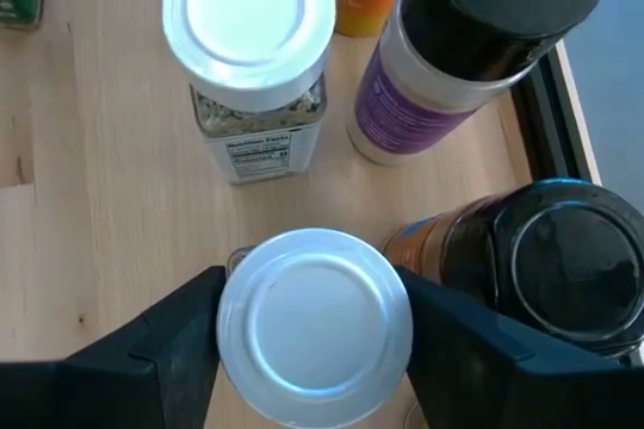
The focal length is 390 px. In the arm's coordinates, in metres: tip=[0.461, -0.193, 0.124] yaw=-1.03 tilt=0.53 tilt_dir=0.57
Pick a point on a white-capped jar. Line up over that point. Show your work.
White-capped jar: pixel (315, 328)
Going straight down, the gripper lands at: (309, 281)
Gap right in the image ≈ -0.001 m
Gap up in the image ≈ -0.010 m
Image right, in the arm's axes = (cos(yaw), sin(yaw)) = (cos(-1.03), sin(-1.03)) = (0.515, -0.857)
Image up, in the arm's axes = (-sin(yaw), cos(yaw)) = (0.857, 0.515)
Move = gap right · image right + gap up · image up = -0.001 · (0.515, -0.857) + (-0.010) · (0.857, 0.515) = (-0.009, -0.004) m
Goal = tip + move = (0.461, -0.193) + (-0.009, -0.004) = (0.452, -0.197) m
Length of the move = √((-0.009)² + (-0.004)²) = 0.010 m
Lined up before moving (within 0.02 m)? 0.010 < 0.02, so yes
